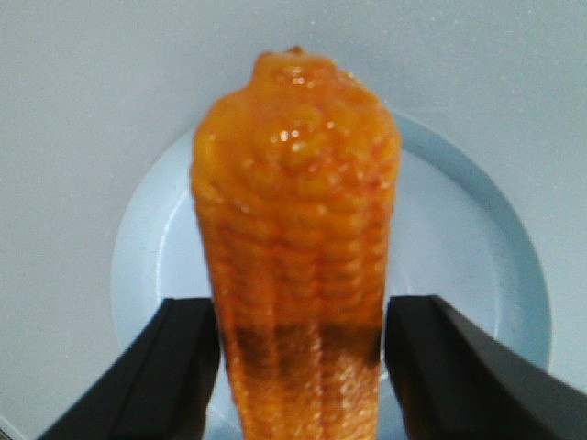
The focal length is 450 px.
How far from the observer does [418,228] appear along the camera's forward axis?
187mm

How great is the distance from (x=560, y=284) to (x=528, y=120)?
6.5 cm

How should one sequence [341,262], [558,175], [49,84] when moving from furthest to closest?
[49,84] → [558,175] → [341,262]

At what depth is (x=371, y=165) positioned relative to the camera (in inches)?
3.71

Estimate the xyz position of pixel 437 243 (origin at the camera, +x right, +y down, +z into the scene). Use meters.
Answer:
(0.060, 0.014, 0.187)

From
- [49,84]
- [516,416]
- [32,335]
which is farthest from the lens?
[32,335]

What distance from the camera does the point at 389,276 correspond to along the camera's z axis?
0.193m

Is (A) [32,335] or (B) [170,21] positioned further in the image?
(A) [32,335]

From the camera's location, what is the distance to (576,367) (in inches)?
7.10

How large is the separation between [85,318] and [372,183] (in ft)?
0.677

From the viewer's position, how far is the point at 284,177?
8.9 centimetres

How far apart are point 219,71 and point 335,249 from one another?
0.132m

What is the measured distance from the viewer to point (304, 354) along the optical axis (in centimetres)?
10.7

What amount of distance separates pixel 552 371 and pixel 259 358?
5.44 inches

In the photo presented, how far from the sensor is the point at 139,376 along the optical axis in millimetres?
85

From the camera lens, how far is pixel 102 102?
21.9cm

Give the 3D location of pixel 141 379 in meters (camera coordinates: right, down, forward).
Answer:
(-0.028, 0.032, 0.084)

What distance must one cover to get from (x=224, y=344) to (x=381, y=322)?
0.128 ft

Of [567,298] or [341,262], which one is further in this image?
[567,298]

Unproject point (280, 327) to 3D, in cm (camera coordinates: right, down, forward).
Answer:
(-0.2, 2.7, 10.3)

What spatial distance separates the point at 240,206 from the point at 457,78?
122 mm

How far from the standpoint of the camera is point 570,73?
0.165 metres

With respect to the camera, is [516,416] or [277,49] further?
[277,49]
